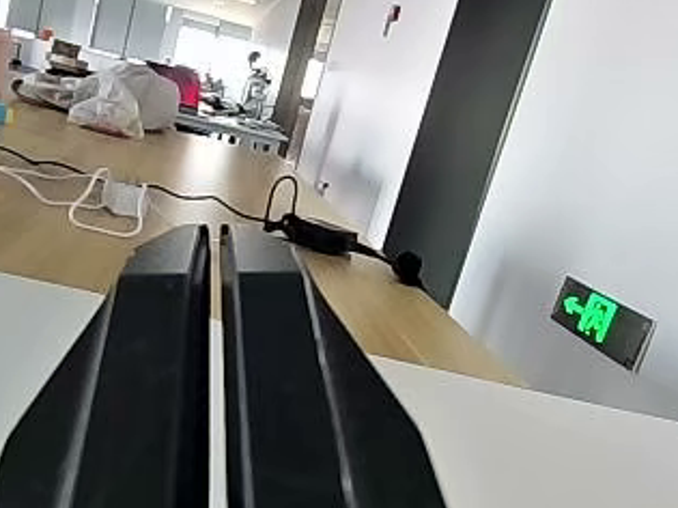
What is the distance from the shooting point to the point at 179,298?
73 mm

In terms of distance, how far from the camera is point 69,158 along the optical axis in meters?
0.987

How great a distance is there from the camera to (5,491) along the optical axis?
5.7 cm

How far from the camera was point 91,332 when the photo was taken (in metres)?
0.069

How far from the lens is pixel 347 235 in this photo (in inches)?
35.38

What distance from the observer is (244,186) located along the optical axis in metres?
1.169

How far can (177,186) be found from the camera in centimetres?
100.7
